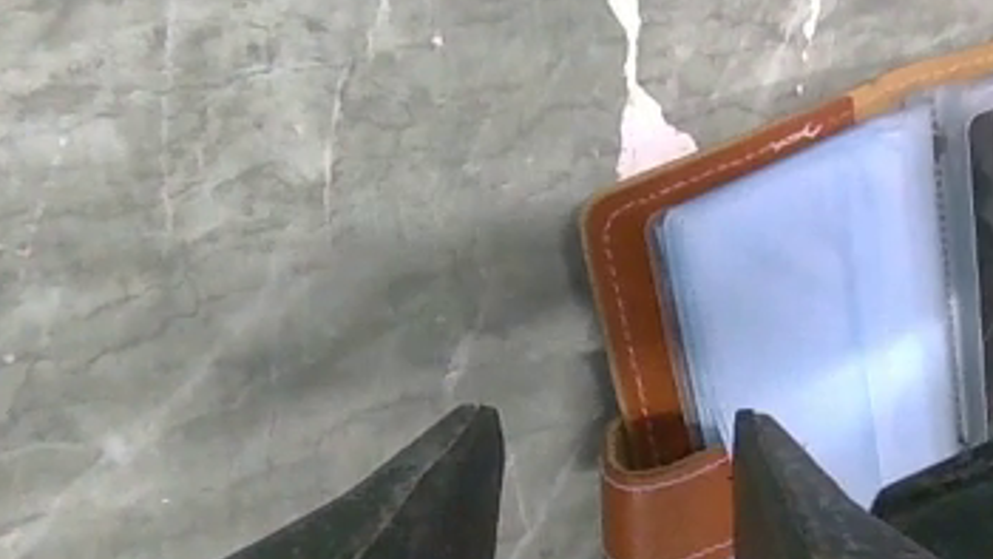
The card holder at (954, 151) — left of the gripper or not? No.
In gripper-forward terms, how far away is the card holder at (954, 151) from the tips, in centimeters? Looks like 7.5cm.
